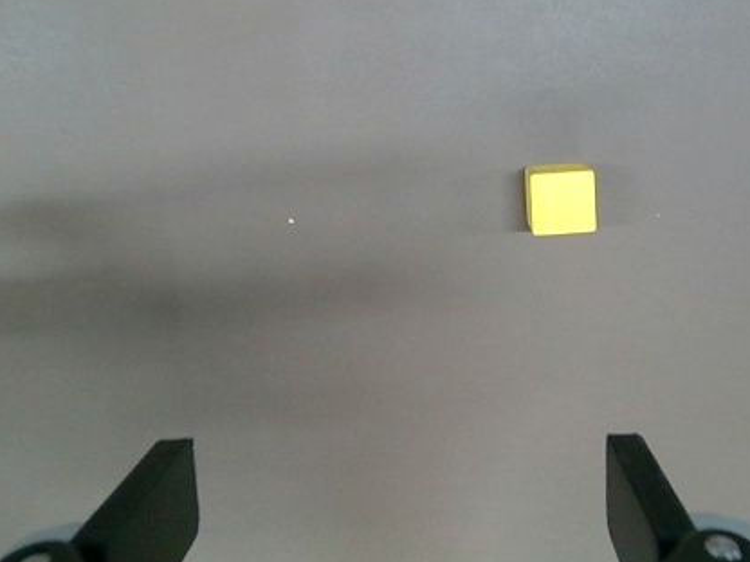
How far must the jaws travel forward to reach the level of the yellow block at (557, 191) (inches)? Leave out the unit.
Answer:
15.1
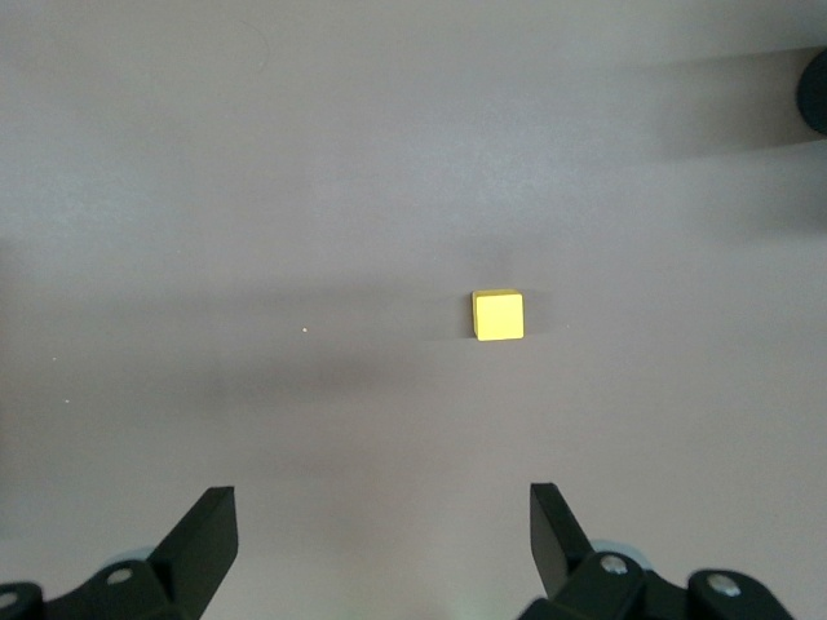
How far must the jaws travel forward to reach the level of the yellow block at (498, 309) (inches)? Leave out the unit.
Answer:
15.1
